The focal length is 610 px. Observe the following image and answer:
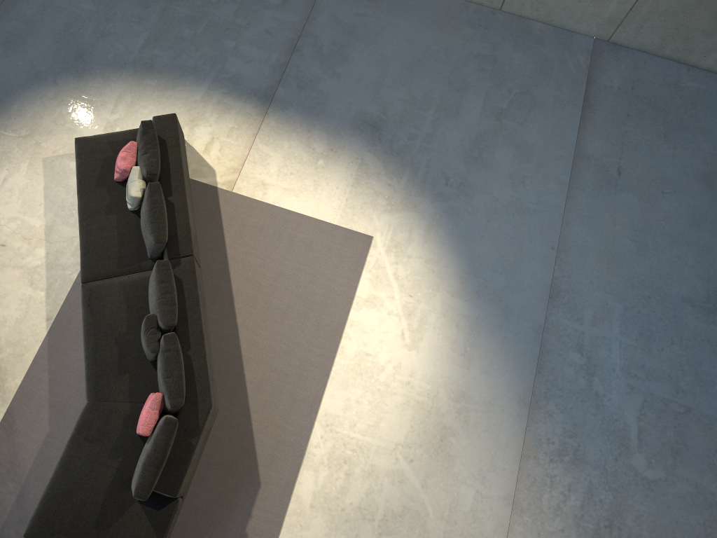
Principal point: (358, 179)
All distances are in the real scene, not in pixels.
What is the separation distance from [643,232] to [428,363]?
2.79 metres

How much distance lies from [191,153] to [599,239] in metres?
4.50

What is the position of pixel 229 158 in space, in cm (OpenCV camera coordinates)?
(-140, -22, 667)

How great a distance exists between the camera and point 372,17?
7619 millimetres

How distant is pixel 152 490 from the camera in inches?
184

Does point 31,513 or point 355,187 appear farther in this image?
point 355,187

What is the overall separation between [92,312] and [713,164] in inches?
268

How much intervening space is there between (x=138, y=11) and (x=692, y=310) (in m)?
7.04

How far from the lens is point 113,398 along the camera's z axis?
519 centimetres

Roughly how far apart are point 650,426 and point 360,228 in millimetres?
3358

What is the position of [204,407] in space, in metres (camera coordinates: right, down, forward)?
(-1.28, 1.89, 5.09)

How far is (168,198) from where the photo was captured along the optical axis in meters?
5.83

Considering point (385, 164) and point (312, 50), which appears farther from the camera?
point (312, 50)

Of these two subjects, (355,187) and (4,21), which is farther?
(4,21)

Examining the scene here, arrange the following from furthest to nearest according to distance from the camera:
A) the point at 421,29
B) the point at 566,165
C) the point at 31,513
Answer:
1. the point at 421,29
2. the point at 566,165
3. the point at 31,513

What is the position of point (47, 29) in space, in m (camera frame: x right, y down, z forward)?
(-3.64, -1.75, 7.20)

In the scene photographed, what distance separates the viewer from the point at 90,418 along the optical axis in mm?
5129

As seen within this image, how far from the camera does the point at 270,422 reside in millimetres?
5592

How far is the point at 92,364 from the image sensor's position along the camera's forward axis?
5.32m

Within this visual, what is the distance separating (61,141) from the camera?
6.61m

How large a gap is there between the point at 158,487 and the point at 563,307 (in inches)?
161

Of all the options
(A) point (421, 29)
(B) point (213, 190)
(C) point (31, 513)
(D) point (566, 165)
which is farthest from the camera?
(A) point (421, 29)

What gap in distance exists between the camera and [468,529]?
5.36m
